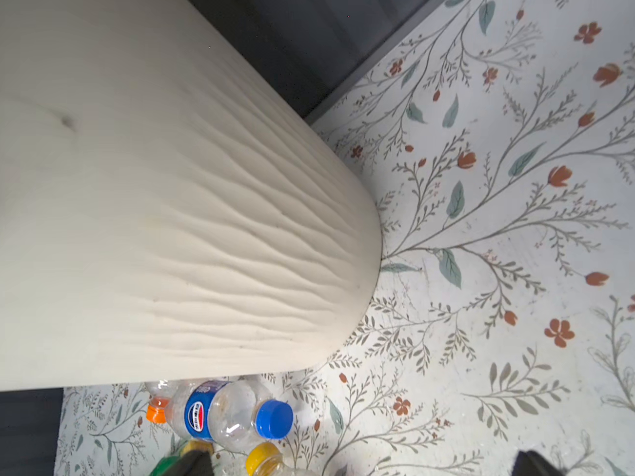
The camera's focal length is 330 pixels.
Depth relative to the camera, the orange cap at (x=156, y=414) vs the bin at (x=139, y=224): closer or farther?

Farther

For avoiding the bin at (x=139, y=224), which lateral direction is correct for the gripper?

Right

If I jog the gripper right, will it be heading away from the orange cap at (x=156, y=414)? Reply YES or NO.

YES

